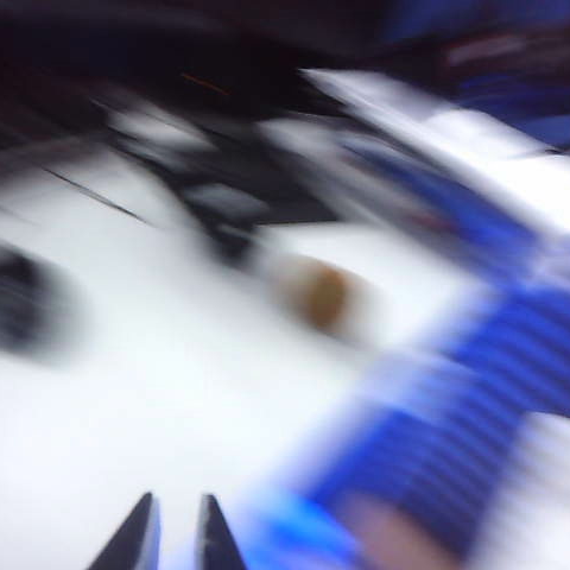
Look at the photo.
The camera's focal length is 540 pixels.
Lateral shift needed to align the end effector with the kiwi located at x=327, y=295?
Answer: 0.087 m to the right to line up with the kiwi located at x=327, y=295.
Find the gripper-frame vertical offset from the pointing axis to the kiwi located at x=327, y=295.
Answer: The TCP, moving up or down in the gripper's own frame to center on the kiwi located at x=327, y=295, needs to go 0.150 m down.
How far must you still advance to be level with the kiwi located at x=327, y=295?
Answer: Close to 0.336 m.
